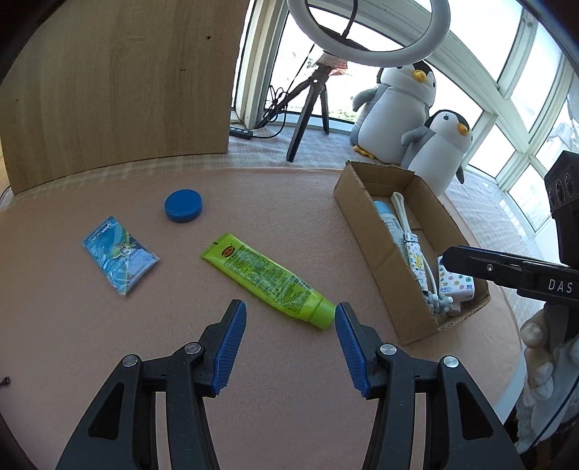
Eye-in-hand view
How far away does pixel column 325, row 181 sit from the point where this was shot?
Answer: 0.362 m
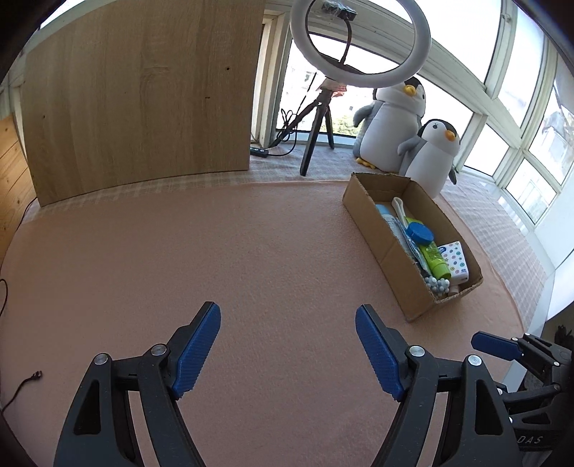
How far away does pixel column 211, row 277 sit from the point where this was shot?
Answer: 0.260 m
